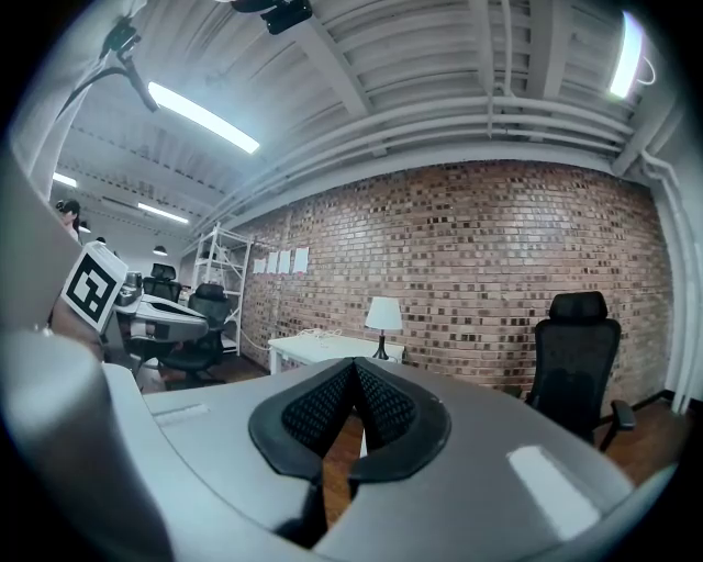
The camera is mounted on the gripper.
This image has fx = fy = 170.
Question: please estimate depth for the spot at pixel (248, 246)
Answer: around 241.7 centimetres

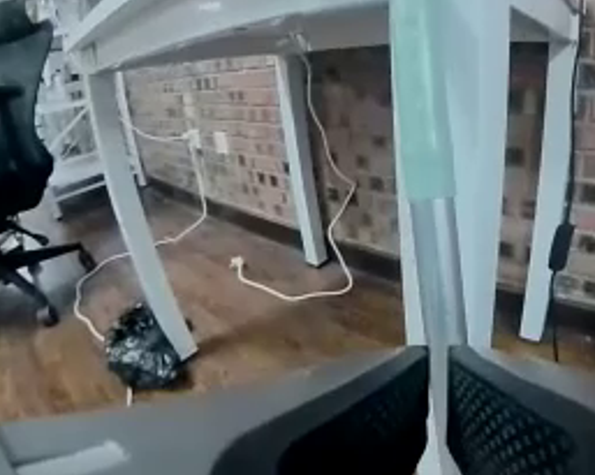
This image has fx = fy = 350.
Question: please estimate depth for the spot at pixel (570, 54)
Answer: around 39.4 centimetres

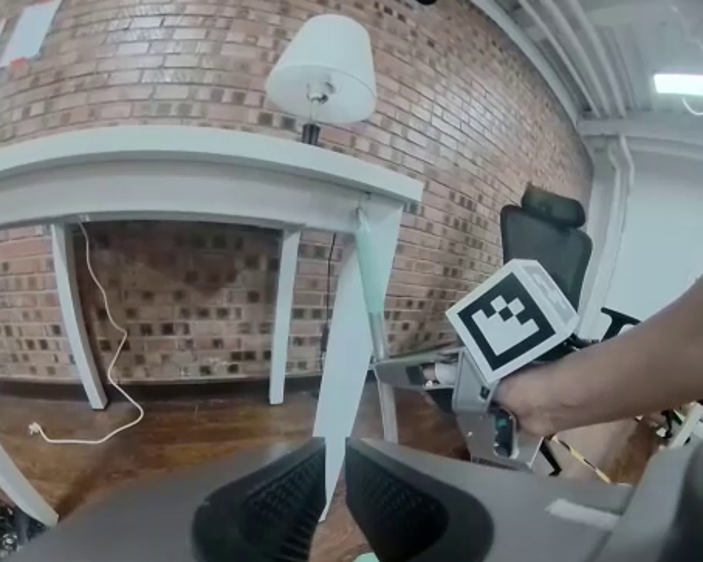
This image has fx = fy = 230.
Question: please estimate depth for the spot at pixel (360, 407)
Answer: around 93.2 centimetres

